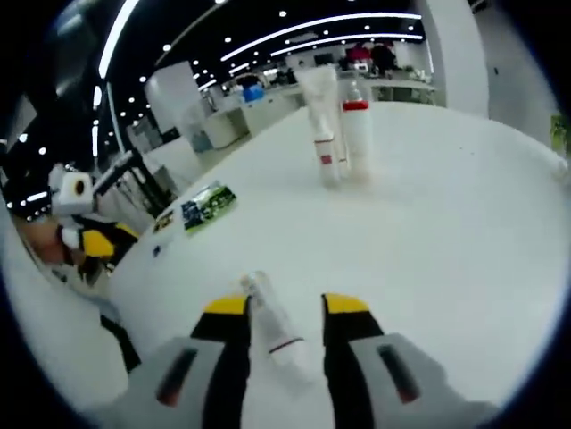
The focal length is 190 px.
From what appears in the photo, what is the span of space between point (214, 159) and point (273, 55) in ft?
12.261

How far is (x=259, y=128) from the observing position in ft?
9.047

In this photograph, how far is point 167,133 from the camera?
3.326 metres

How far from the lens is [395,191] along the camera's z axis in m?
0.241

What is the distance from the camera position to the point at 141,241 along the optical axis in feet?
1.115

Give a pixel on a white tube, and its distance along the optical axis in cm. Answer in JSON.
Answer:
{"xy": [318, 113], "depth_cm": 24.2}

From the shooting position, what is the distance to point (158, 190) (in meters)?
0.643

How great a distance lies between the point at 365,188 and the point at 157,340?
36.5 cm

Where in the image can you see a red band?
[355,105]

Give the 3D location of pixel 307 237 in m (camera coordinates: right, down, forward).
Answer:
(0.026, 0.031, 0.227)

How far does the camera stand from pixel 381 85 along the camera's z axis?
5.349 feet

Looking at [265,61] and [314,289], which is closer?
[314,289]

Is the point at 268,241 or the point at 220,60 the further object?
the point at 220,60

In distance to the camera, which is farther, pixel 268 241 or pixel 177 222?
pixel 177 222

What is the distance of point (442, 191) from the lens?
8.23 inches

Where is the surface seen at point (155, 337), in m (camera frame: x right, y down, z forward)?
(-0.169, 0.161, 0.155)

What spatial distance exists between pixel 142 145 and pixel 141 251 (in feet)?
16.269

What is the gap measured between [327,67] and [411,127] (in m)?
0.374

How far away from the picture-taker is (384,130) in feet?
1.401
